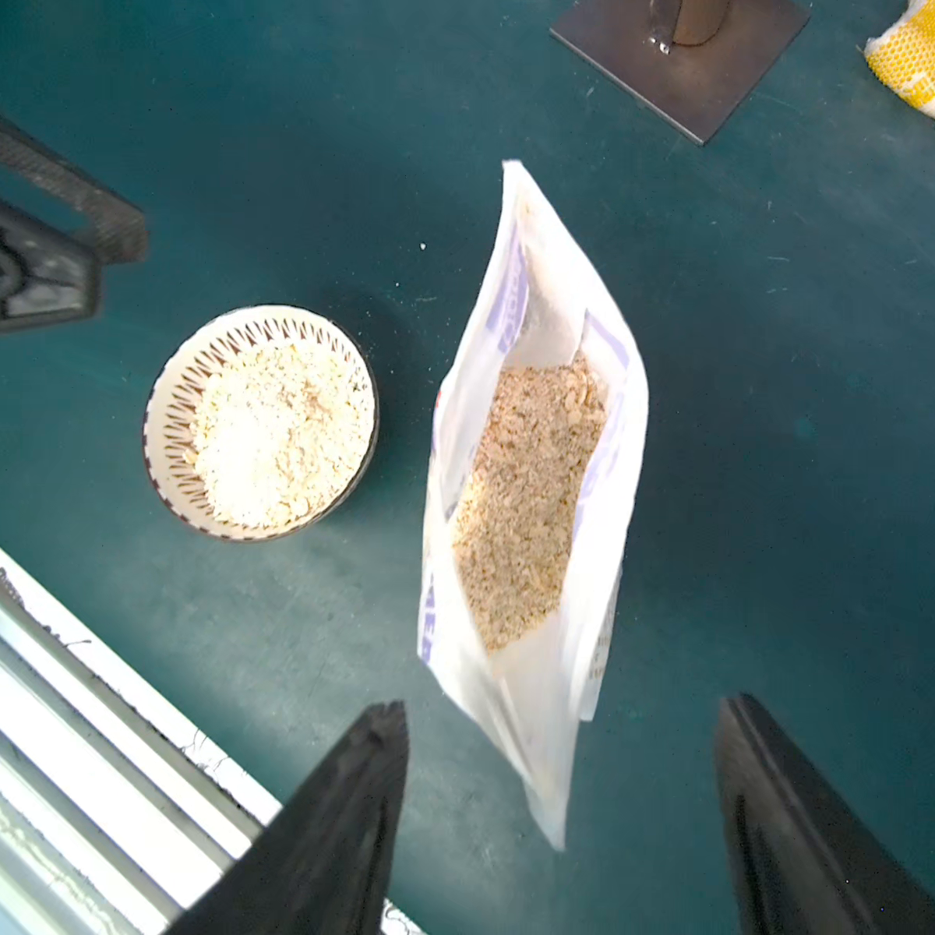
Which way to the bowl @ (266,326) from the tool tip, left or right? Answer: left
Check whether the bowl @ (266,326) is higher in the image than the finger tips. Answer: yep
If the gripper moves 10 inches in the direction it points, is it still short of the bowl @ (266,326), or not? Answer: nope
